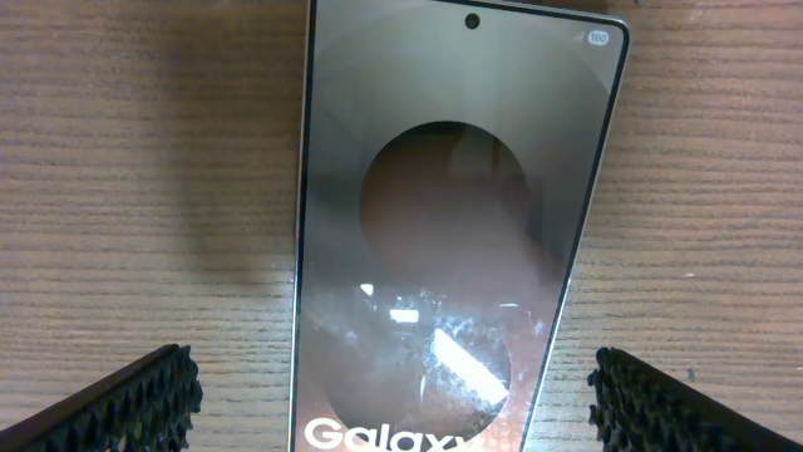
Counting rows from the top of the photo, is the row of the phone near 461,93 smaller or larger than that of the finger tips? smaller
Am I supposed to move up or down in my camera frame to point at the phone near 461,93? up
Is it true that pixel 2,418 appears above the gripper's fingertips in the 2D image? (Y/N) N
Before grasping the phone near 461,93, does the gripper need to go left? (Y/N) N
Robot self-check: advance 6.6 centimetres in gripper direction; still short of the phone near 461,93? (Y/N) N
